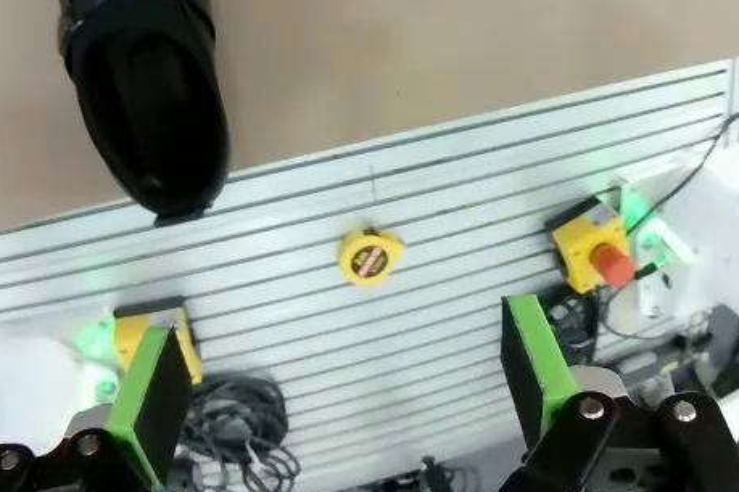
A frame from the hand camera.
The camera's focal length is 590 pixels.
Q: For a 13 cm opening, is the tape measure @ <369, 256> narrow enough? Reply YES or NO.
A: YES
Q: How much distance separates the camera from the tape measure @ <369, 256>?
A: approximately 58.8 cm
